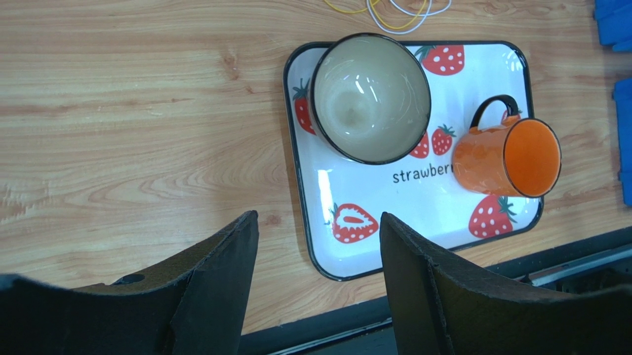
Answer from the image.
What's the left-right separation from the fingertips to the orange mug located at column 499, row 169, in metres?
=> 0.195 metres to the right
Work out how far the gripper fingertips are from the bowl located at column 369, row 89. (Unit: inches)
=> 9.9 inches
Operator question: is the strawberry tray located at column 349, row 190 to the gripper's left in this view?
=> nope
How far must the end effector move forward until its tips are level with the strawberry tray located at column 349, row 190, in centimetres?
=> 15.0 centimetres
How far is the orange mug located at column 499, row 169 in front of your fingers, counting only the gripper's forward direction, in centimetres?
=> 15.3 centimetres
